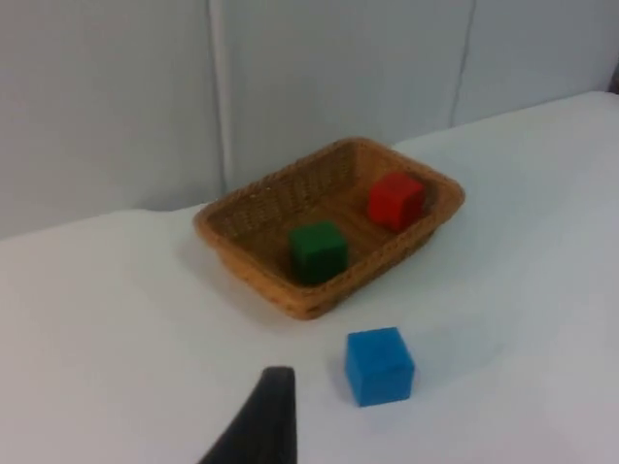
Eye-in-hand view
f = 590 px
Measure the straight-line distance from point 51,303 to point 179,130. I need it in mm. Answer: Approximately 254 millimeters.
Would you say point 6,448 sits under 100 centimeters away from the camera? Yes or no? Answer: yes
